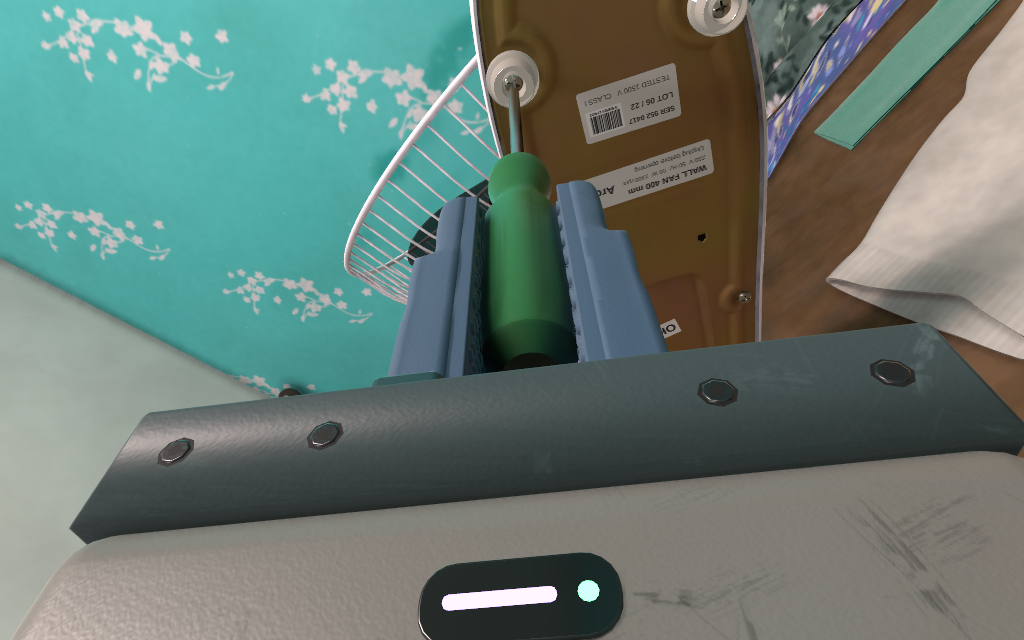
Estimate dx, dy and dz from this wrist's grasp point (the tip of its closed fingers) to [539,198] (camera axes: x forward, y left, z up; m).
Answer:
(-0.007, -0.005, 0.005)

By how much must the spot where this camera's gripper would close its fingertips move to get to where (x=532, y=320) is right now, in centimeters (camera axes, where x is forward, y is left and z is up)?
(-4.6, -0.1, -2.8)

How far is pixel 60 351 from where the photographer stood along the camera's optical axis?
163.4cm

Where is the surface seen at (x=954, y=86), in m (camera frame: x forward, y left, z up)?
(0.450, -0.348, 0.184)

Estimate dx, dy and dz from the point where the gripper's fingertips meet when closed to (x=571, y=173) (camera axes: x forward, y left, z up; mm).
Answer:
(127, -27, 46)

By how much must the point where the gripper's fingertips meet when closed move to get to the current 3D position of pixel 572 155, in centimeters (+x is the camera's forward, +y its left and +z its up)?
(12.1, -2.7, 5.3)

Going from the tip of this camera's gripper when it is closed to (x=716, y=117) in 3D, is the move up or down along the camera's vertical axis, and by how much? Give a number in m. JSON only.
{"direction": "up", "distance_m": 0.069}

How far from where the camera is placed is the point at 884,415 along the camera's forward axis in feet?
0.21

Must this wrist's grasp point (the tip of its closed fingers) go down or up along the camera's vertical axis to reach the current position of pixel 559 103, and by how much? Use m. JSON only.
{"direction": "up", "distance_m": 0.073}

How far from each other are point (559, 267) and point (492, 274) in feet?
0.05

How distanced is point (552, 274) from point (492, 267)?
0.01 meters

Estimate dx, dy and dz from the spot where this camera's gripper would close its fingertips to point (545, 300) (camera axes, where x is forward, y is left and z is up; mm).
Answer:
(-41, -4, -24)

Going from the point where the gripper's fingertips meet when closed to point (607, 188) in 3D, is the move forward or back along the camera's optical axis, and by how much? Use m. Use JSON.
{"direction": "forward", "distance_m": 0.133}

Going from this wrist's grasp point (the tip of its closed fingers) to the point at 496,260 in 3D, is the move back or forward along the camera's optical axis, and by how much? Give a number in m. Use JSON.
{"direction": "back", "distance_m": 0.026}

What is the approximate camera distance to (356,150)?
1.39 m

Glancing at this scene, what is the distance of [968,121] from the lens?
40.6 cm

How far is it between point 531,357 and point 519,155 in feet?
0.27

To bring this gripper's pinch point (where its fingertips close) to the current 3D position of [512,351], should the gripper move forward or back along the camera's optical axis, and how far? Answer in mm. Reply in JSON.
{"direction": "back", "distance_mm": 46}

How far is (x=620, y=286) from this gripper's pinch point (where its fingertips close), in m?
0.06

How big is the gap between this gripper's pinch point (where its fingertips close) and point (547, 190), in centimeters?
1.7
